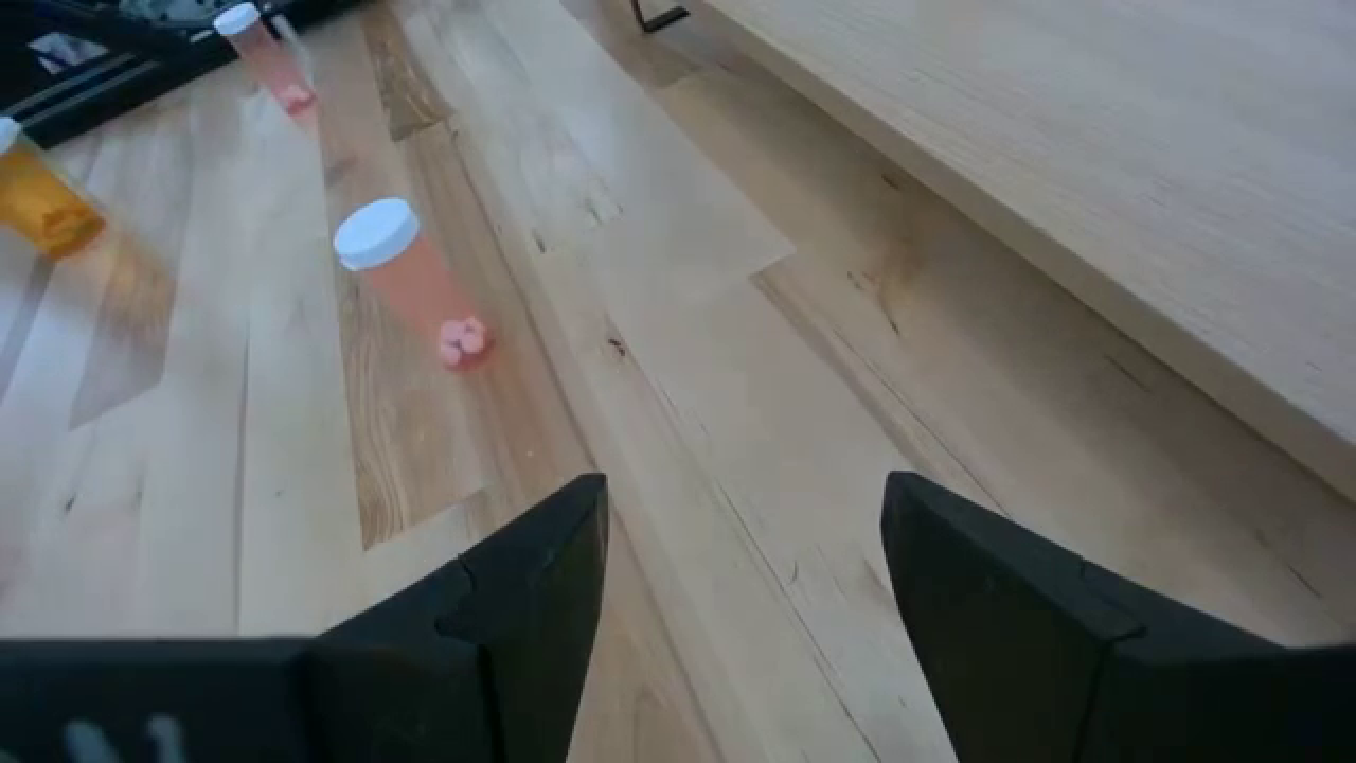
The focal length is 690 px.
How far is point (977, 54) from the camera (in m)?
0.213
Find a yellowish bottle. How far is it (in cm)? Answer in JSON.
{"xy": [54, 219], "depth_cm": 41.7}
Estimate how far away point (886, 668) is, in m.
0.156
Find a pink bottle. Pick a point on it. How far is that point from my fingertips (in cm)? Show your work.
Where the fingertips would meet: pixel (754, 499), depth ≈ 10.9 cm
Pink bottle: pixel (384, 251), depth ≈ 21.6 cm
Forward = object depth − fingertip depth = 21.6 − 10.9 = 10.7 cm
Right of the fingertips ≈ -10.6 cm
Down from the fingertips ≈ -6.0 cm
Total distance = √(forward² + right² + down²) = √(10.7² + (-10.6)² + (-6.0)²) = 16.2 cm
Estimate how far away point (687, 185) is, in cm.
29.2
